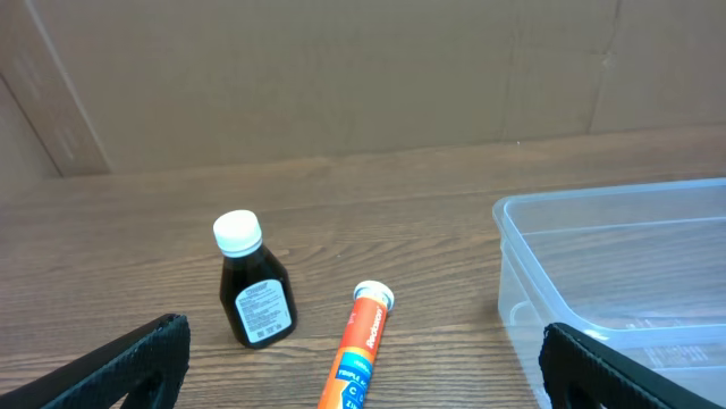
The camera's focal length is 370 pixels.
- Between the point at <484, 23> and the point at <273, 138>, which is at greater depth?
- the point at <273, 138>
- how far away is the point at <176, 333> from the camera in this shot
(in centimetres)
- 8.9 centimetres
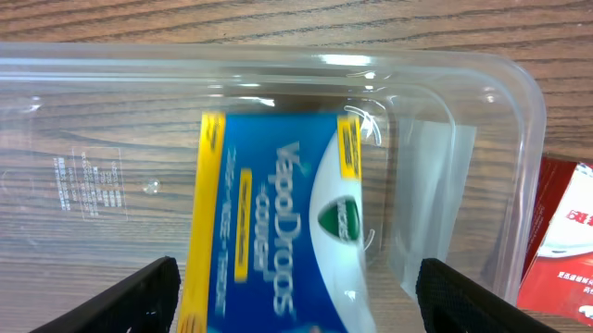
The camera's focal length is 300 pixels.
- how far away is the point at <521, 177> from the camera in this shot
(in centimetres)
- 17.9 centimetres
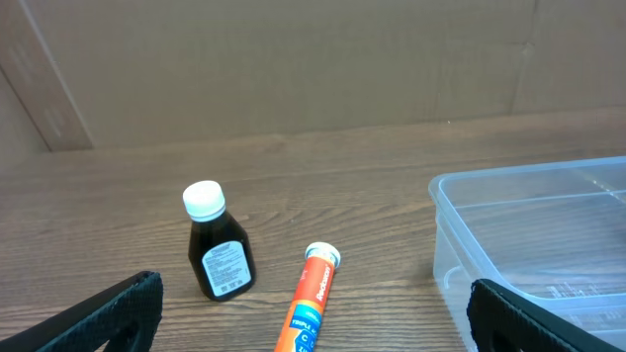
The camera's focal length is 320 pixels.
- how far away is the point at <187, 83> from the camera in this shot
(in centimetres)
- 56.3 centimetres
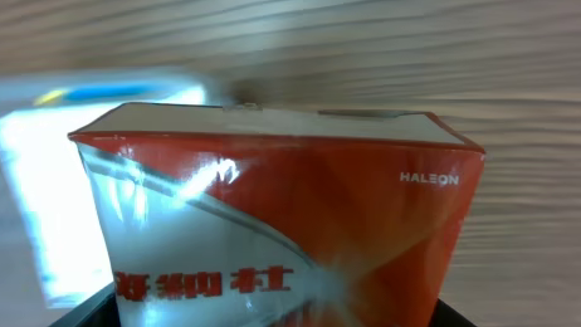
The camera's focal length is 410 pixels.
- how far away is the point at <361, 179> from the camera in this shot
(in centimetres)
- 6.2 centimetres
